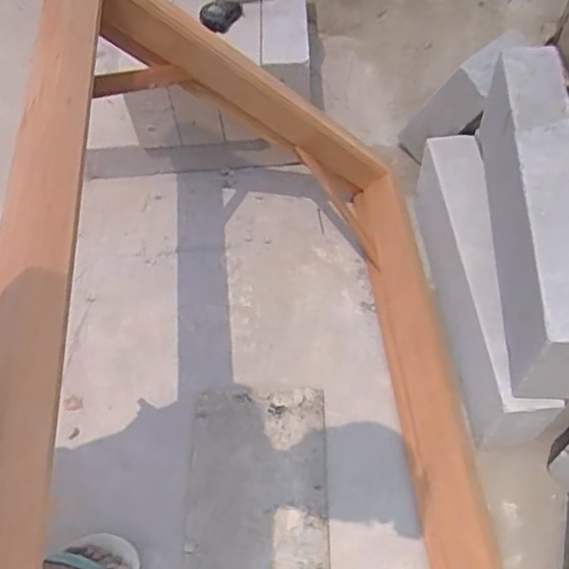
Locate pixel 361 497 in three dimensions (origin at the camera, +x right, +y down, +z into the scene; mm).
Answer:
(133, 368, 1062)

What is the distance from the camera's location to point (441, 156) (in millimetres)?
1219

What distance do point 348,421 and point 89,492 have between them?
480mm

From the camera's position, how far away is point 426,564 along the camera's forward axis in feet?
3.245

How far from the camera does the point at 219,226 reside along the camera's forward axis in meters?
1.417

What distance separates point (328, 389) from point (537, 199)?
500mm

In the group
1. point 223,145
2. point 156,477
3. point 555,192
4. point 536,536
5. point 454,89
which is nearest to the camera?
point 555,192

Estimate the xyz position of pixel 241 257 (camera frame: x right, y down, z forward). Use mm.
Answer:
(-96, -60, 1377)

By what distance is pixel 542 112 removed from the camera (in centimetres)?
97.0

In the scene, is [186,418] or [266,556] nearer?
[266,556]

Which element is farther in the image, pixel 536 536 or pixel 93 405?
pixel 93 405

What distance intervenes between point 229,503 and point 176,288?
0.476m

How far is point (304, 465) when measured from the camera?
109.6cm

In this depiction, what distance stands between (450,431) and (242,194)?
0.732 m

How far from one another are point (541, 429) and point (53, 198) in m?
0.847

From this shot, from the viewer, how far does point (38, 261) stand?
0.644 metres

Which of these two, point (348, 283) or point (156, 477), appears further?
point (348, 283)

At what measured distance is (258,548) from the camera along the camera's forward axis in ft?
3.372

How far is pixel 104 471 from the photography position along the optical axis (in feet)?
3.719

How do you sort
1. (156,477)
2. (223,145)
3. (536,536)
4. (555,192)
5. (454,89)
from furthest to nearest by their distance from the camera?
1. (223,145)
2. (454,89)
3. (156,477)
4. (536,536)
5. (555,192)

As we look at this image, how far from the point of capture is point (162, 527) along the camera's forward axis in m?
1.057

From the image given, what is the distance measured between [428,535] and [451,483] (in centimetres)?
9.2

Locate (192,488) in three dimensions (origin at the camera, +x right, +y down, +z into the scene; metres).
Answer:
(-0.163, 0.362, 1.095)
